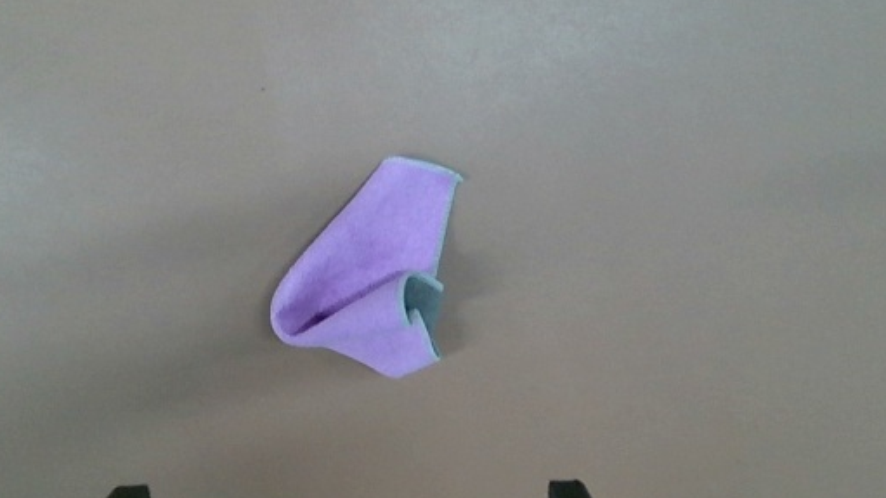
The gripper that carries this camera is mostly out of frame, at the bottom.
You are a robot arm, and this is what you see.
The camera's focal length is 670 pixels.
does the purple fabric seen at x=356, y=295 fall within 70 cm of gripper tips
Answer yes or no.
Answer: yes
